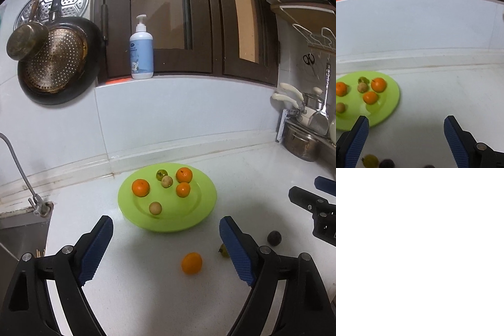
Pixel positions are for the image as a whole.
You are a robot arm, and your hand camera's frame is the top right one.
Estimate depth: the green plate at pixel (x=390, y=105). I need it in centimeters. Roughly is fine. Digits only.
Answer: 32
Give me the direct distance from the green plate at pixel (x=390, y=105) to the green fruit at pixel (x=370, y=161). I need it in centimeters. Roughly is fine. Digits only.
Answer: 14
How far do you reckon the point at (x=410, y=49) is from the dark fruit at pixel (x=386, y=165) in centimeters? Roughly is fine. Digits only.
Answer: 35
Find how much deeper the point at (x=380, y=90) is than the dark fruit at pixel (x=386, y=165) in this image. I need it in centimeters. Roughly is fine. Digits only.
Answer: 15
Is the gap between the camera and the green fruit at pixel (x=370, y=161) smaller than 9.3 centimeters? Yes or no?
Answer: No.
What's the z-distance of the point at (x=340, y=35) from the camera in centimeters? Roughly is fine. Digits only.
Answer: 38
